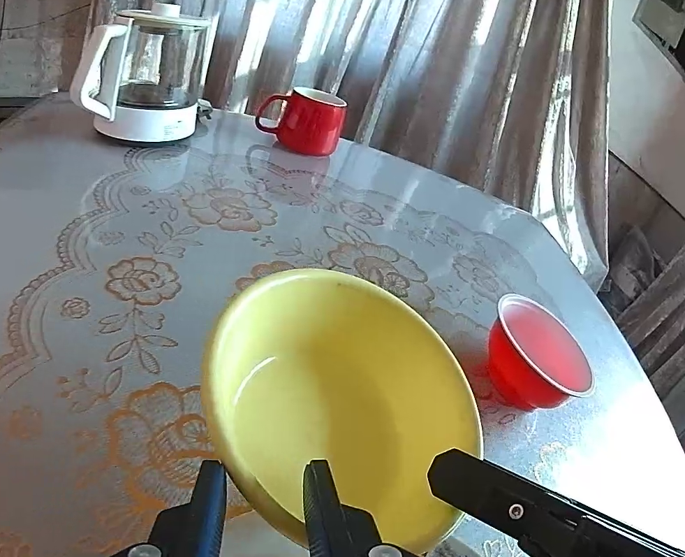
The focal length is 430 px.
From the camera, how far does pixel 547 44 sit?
4.713ft

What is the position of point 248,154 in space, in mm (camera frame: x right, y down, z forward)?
(-115, -165, 537)

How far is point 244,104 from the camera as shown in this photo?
5.309 feet

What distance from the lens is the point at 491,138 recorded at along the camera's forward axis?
1634 millimetres

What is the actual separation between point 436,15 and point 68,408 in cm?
180.9

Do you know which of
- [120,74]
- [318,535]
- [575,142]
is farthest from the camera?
[575,142]

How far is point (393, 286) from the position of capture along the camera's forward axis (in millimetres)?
407

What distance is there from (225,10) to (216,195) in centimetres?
140.1

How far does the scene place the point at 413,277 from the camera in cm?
43.3

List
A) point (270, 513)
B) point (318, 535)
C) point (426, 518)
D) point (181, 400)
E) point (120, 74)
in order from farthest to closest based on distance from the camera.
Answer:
1. point (120, 74)
2. point (181, 400)
3. point (426, 518)
4. point (270, 513)
5. point (318, 535)

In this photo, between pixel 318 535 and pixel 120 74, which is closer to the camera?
pixel 318 535

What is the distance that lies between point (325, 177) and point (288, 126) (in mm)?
103

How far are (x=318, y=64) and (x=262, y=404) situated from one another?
5.545 ft

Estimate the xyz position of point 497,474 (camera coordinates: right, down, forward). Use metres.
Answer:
(0.056, 0.063, 0.130)

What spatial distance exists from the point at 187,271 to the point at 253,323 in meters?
0.177

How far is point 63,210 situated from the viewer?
321mm

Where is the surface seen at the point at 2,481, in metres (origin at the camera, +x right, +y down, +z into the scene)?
(-0.162, 0.093, 0.140)

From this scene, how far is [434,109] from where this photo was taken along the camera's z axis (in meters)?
1.667

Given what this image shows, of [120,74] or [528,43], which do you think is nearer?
[120,74]

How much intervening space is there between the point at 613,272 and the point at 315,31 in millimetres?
2146

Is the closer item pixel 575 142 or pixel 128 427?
pixel 128 427

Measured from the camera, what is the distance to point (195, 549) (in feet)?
0.232

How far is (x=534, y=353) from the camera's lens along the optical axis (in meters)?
0.377
